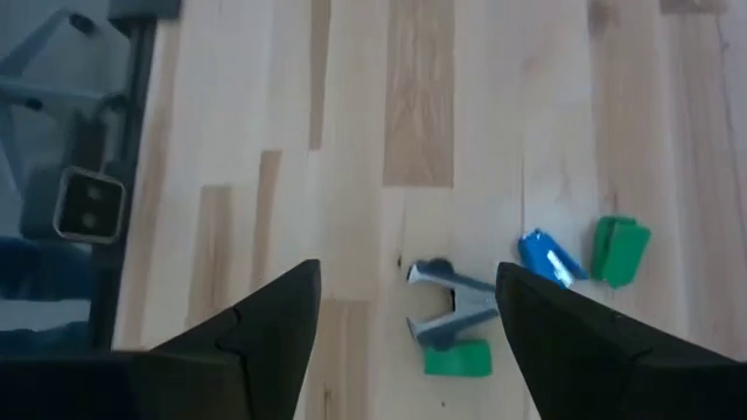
Toward the small green block at x=465, y=361, the blue stapler must move in the image in this vertical direction: down.
In order to be centred horizontally, the blue stapler would have to be shifted to the left.
